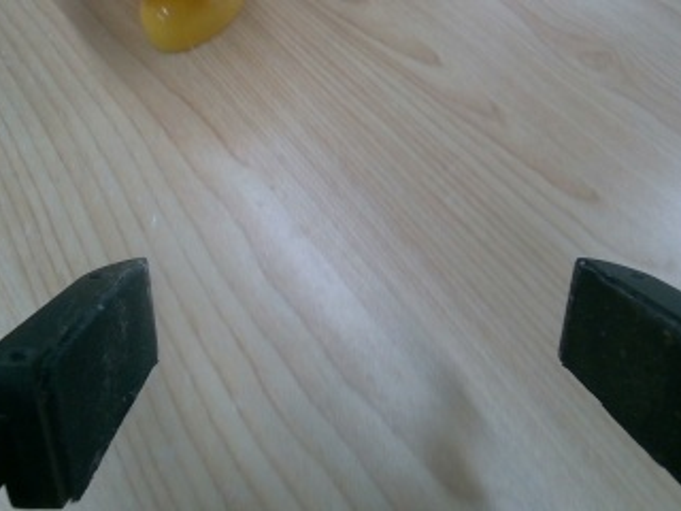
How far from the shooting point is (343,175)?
0.558ft

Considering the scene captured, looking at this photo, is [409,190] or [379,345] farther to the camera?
[409,190]

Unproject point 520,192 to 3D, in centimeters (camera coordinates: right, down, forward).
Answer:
(6.5, -2.3, 17.1)

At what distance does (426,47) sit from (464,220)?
8.7cm

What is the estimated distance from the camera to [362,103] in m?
0.186

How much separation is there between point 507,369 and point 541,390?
1.1cm

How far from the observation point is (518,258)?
0.159 metres

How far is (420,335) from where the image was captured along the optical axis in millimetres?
145

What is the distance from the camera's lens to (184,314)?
14.4 cm

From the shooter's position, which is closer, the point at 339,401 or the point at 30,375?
the point at 30,375

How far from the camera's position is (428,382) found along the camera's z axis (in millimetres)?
139

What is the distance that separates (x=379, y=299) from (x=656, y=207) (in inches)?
4.26

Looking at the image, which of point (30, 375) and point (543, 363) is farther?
point (543, 363)

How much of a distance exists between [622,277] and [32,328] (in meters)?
0.097

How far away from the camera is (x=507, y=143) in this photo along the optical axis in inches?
7.11

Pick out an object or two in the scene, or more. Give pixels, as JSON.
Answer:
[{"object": "bowl", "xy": [188, 20]}]

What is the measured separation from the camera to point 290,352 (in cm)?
14.1

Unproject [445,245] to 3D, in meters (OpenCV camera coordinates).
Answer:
(0.036, -0.003, 0.159)
